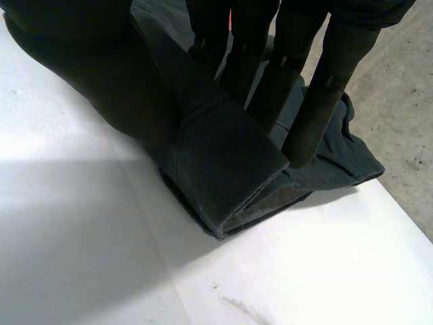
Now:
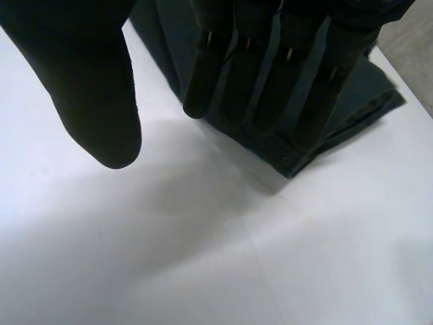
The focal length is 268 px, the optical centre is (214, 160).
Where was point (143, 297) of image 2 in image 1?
out of view
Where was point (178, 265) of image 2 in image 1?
out of view
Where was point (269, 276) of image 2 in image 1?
out of view
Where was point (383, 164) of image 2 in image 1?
[362, 235]
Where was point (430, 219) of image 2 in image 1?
[421, 297]
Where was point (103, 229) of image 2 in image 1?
out of view
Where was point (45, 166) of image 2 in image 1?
out of view
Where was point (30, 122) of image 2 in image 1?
out of view
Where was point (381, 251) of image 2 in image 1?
out of view
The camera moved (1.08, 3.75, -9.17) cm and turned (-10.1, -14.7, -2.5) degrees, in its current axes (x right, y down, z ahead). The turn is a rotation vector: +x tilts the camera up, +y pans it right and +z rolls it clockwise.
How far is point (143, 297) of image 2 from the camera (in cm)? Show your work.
Same point in image 1: out of view, so can't triangulate
Depth ~ 15.1 cm
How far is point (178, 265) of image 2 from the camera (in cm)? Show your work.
Same point in image 1: out of view, so can't triangulate
Depth ~ 16.8 cm
